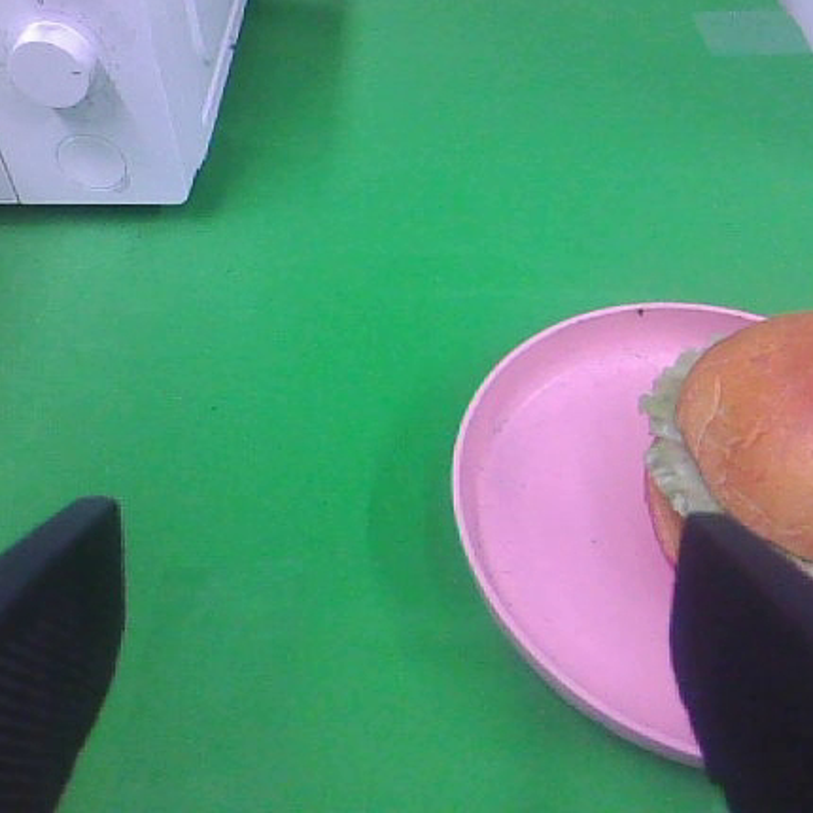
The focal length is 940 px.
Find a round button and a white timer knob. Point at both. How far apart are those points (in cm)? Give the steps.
Round button: at (91, 159), depth ≈ 49.3 cm
White timer knob: at (53, 57), depth ≈ 43.4 cm
Difference across the image ≈ 3.6 cm
Depth difference = 49.3 - 43.4 = 5.9 cm
Distance = sqrt(difference across the image^2 + depth difference^2) = sqrt(3.6^2 + 5.9^2) = 6.9 cm
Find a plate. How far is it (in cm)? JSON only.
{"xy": [573, 575], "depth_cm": 38.4}
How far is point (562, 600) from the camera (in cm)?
37.7
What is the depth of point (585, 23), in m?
0.689
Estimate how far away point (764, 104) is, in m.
0.618
